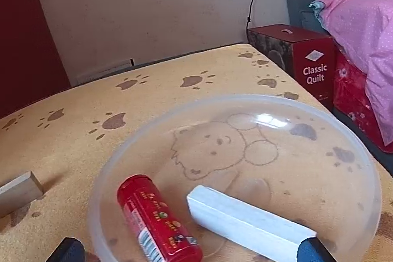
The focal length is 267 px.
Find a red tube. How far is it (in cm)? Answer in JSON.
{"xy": [159, 233], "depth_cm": 17.0}
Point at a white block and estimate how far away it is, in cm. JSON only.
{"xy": [247, 226], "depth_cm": 16.2}
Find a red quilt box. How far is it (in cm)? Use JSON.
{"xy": [299, 54], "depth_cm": 114.7}
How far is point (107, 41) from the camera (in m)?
1.505
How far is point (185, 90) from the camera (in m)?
0.396
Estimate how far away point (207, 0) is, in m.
1.429
